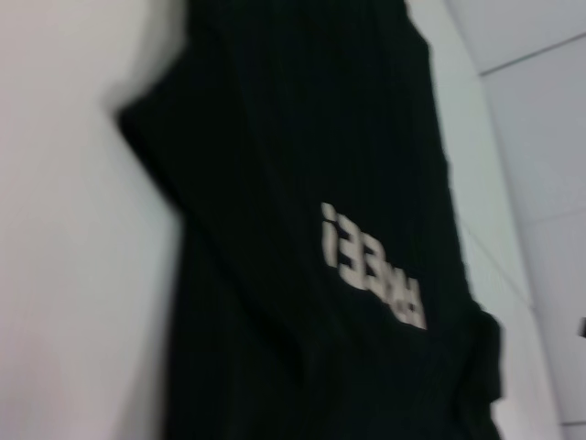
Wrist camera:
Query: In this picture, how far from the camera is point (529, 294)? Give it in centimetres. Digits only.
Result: 107.6
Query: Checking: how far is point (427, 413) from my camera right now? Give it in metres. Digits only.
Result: 0.451
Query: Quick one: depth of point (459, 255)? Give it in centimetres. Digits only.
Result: 66.9
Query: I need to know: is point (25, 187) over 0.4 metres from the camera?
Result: No.
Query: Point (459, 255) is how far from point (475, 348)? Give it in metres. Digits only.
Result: 0.118
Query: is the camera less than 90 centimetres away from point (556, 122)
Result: No.
